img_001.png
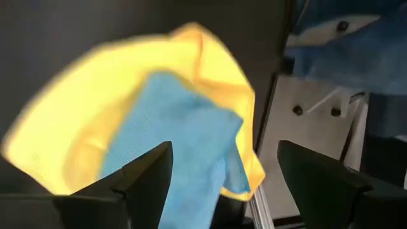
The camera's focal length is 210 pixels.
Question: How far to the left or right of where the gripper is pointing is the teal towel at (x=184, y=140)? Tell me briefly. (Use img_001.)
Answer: Around 1.2 inches to the left.

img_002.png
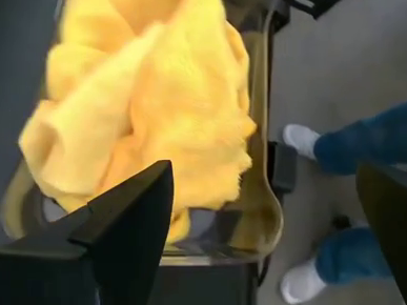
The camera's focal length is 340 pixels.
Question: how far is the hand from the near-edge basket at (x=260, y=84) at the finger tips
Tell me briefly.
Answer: Estimated at 9.1 inches.

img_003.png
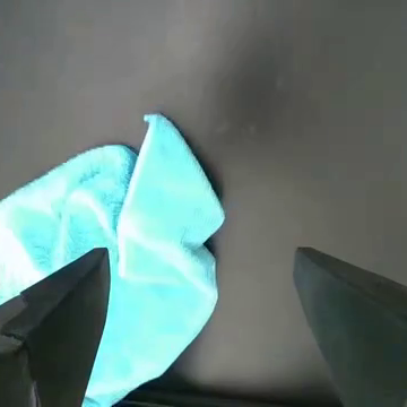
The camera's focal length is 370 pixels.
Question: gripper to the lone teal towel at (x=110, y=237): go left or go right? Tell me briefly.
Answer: Left, that's it.

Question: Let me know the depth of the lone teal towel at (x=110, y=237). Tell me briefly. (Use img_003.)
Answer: Looks like 9.4 inches.

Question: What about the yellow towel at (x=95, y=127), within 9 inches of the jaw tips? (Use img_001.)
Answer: yes

